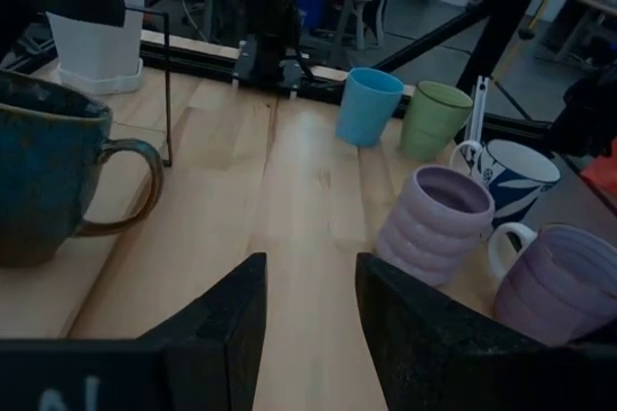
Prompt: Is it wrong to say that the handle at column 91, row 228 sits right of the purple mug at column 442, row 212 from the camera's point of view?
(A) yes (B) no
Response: (A) yes

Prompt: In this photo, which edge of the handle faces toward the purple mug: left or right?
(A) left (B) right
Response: (B) right

